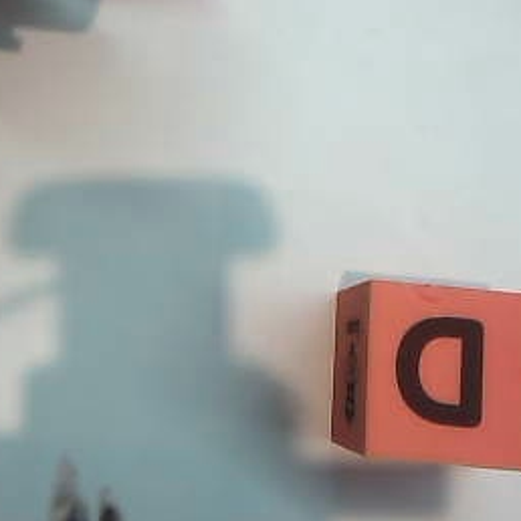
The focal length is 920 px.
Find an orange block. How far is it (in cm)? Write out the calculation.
Pixel: (435, 360)
Edge pixels: (431, 460), (445, 287)
Size in the image = √((445 - 431)² + (460 - 287)²) = 174 px
Actual size ≈ 5.0 cm
Distance = focal length × actual size / size in the image = 920 × 5.0 / 174 = 26.4 cm
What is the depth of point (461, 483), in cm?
31.1
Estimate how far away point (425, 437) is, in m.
0.265
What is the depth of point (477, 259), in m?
0.326
